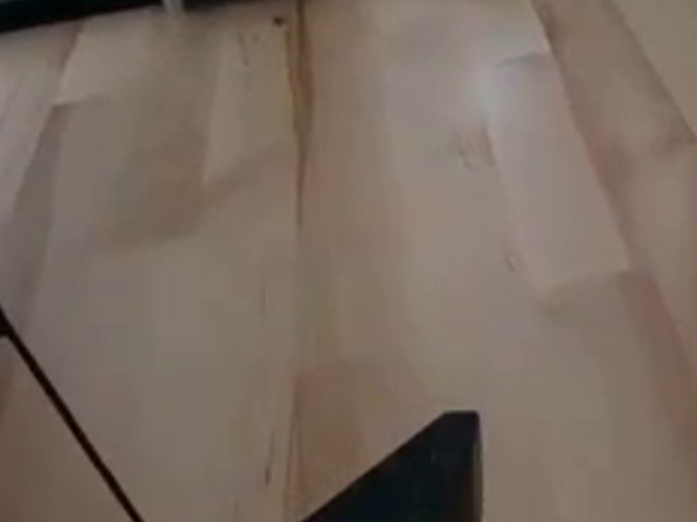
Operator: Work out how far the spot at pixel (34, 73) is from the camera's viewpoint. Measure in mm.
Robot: 621 millimeters
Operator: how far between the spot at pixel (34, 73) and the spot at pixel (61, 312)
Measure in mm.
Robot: 241 millimeters
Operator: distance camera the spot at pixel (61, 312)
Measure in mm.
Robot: 430 millimeters
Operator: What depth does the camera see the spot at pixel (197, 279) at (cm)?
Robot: 42.7 centimeters
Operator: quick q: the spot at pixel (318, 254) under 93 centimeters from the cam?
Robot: Yes
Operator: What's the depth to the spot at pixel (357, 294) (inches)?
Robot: 15.6 inches
